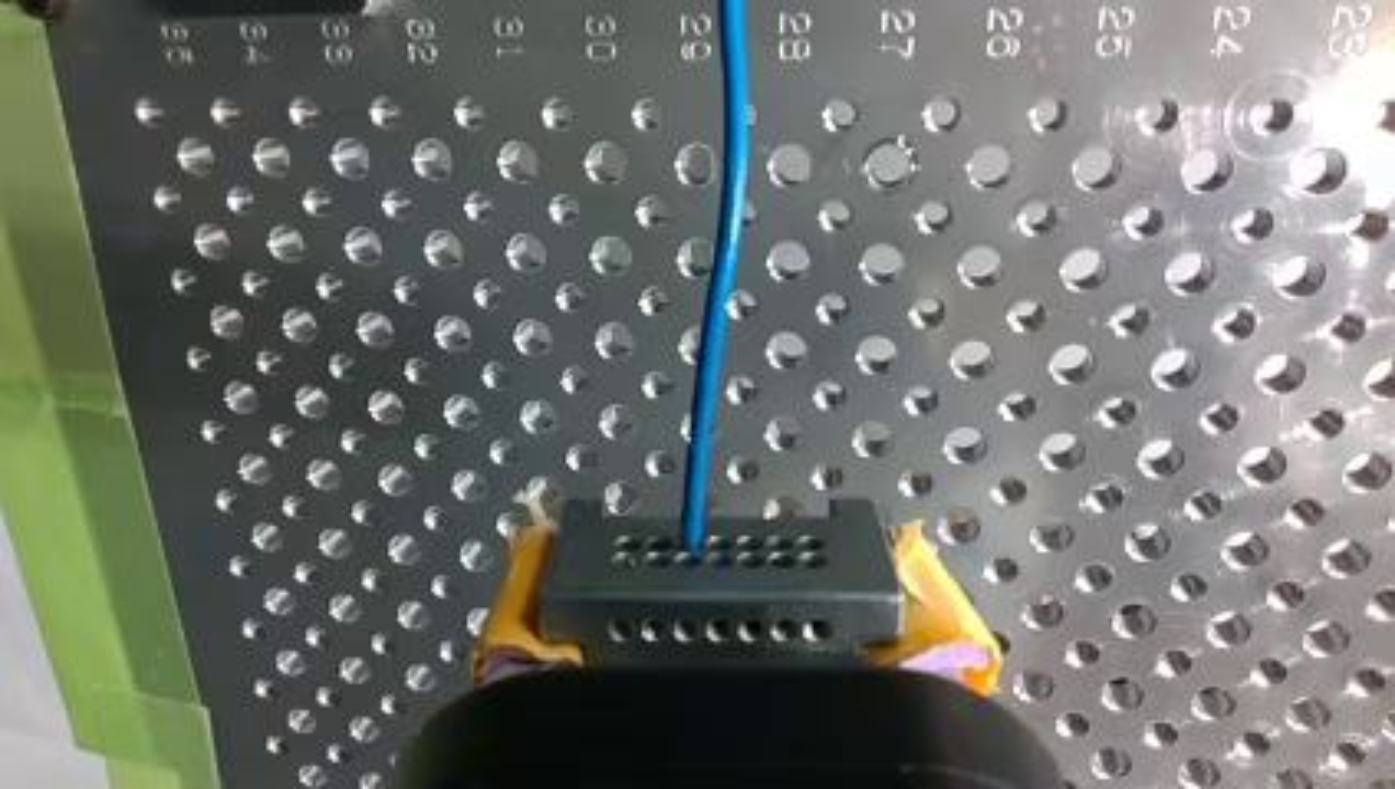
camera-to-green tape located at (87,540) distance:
284 millimeters.
